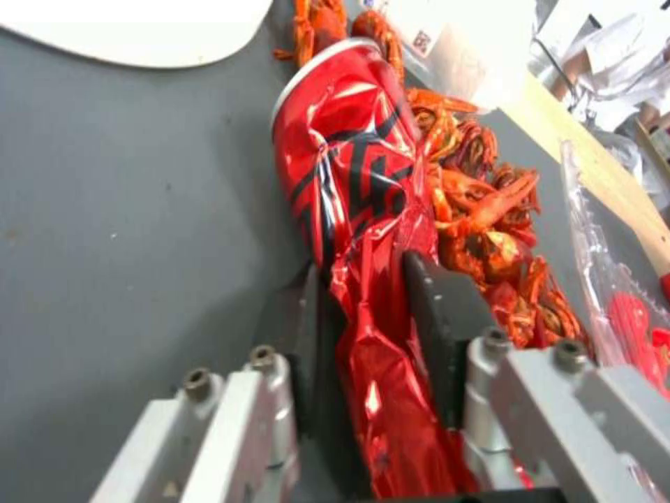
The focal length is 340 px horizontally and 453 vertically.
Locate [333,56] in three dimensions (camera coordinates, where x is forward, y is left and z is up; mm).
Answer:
(123, 1, 54)

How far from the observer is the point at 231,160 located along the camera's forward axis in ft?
0.47

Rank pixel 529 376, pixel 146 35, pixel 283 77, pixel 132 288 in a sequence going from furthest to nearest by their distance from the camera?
pixel 283 77
pixel 146 35
pixel 132 288
pixel 529 376

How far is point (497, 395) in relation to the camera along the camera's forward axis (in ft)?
0.26

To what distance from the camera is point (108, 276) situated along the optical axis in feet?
0.32

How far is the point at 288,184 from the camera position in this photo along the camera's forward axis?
124mm

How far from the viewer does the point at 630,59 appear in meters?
1.52

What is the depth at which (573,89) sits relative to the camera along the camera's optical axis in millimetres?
1638

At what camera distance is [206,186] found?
0.426ft

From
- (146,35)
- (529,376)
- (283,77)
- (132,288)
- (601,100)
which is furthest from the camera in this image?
(601,100)

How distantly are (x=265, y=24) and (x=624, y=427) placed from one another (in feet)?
0.68

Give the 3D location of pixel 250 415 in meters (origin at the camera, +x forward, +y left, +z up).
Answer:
(0.070, 0.017, -0.025)

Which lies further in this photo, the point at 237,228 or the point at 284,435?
the point at 237,228

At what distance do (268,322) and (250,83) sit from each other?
0.11 m

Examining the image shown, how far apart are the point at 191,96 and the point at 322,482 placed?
0.415 ft

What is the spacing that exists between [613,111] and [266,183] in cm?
219.7

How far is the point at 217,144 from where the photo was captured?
142 mm

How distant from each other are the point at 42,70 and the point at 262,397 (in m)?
0.12

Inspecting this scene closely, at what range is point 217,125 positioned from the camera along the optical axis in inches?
5.74

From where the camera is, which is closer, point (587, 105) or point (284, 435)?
point (284, 435)

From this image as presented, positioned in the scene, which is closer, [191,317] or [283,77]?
[191,317]

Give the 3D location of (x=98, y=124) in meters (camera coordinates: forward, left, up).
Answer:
(0.117, 0.083, 0.034)
